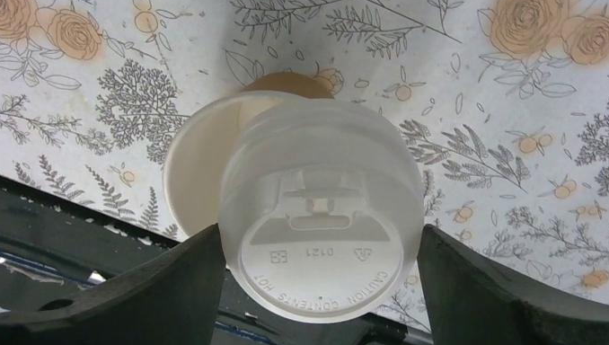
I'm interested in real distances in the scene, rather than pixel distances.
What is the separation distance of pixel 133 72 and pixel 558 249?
315 millimetres

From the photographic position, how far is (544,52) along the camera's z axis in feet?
0.71

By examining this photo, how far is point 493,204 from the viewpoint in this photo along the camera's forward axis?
0.26 m

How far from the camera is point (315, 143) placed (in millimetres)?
123

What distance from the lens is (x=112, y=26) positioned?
22.3cm

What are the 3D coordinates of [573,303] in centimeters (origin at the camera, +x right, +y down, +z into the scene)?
(5.3, 2.6, 7.3)

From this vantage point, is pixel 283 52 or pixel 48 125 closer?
pixel 283 52

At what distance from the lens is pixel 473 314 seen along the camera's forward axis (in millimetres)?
89

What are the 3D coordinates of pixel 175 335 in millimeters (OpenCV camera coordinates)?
(-32, 41, 98)

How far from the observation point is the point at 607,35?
21.0 cm

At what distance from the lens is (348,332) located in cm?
32.4

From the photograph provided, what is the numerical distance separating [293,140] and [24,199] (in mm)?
248

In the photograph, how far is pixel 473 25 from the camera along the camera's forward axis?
0.696 ft

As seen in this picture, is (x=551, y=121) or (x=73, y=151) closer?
(x=551, y=121)

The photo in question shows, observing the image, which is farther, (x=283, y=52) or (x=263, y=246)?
(x=283, y=52)

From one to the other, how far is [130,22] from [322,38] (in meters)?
0.11

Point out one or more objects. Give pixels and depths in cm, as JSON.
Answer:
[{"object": "tan paper cup", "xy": [199, 159], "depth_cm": 16.1}, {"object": "round white lid", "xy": [321, 226], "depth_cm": 13.0}]

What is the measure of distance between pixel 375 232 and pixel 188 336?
0.07 m
